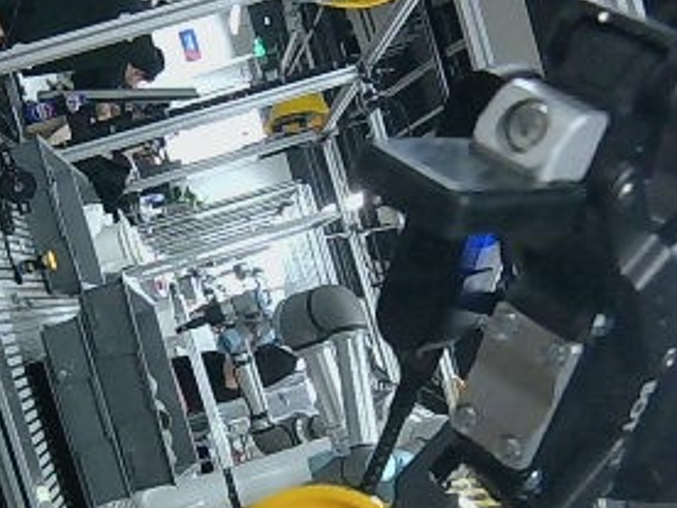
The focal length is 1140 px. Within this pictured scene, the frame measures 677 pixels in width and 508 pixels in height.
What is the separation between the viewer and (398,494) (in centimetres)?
25.4

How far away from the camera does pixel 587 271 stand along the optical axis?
0.221 m

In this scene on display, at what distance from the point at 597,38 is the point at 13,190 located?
218.9cm

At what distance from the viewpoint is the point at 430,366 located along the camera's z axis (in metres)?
0.289

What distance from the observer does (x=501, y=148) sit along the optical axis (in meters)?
0.204

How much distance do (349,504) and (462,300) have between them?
0.071 metres

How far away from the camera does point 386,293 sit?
10.52 inches

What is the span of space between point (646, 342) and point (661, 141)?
0.040 meters

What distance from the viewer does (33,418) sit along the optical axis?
1923 millimetres

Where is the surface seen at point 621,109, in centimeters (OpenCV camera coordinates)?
(5.1, -2.6, 21.5)

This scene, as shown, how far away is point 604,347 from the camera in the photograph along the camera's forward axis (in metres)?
0.231

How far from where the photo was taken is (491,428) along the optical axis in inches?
9.37

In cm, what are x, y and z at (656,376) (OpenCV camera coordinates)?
(6.9, 2.7, 25.0)

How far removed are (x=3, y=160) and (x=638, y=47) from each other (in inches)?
88.28

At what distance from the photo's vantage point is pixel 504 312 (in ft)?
0.771

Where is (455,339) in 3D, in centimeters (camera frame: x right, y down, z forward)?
(2.8, 2.1, 27.4)
